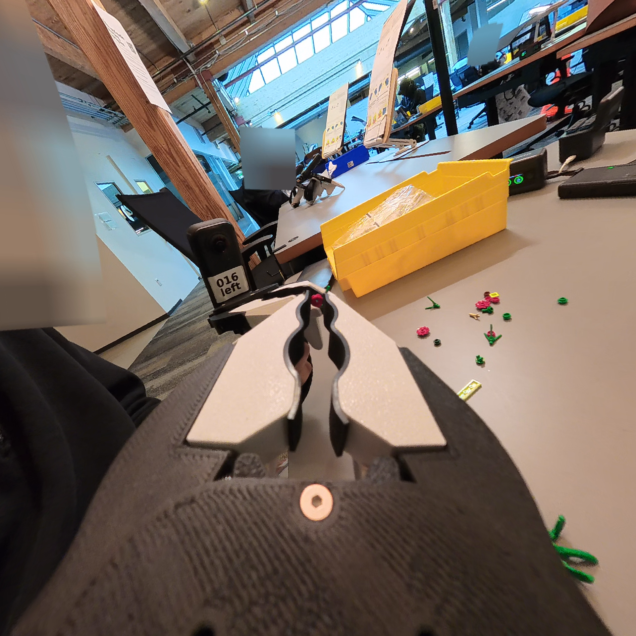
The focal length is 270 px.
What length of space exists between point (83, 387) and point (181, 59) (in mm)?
6359

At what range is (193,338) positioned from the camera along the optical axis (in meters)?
2.790

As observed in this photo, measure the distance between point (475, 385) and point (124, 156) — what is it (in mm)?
6397

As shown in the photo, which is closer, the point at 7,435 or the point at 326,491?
the point at 326,491

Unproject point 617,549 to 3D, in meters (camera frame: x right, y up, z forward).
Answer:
(0.156, -0.120, 0.139)

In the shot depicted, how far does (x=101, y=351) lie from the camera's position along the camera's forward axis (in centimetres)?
399.9

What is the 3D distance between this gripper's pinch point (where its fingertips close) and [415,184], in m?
0.538

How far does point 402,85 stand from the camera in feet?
12.299

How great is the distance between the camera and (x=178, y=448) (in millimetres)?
62

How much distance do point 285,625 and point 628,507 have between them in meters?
0.218

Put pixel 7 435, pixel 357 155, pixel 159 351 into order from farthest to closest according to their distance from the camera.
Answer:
pixel 159 351 → pixel 357 155 → pixel 7 435

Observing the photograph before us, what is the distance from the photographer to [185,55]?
14.153ft

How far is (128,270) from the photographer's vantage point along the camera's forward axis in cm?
360.7

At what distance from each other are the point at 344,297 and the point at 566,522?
39.1 centimetres

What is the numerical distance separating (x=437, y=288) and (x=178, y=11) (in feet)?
19.811

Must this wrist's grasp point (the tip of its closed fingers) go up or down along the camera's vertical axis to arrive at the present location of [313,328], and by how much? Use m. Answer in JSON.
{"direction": "down", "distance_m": 0.023}

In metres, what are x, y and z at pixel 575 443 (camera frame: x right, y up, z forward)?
(0.174, -0.085, 0.180)

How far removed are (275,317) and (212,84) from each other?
22.098ft

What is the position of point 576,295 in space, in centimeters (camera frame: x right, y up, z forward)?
(26.5, 2.3, 27.3)

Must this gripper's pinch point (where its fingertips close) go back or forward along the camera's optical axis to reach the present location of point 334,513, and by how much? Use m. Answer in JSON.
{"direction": "back", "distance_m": 0.104}

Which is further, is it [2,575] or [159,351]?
[159,351]

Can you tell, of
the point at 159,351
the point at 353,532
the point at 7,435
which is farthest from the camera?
the point at 159,351

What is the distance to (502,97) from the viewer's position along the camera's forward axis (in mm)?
2569

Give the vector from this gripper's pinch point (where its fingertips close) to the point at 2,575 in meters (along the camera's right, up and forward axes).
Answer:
(-0.186, -0.167, 0.005)

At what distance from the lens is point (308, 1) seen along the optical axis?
452.4 cm

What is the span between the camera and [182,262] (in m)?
4.940

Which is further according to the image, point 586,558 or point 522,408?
point 522,408
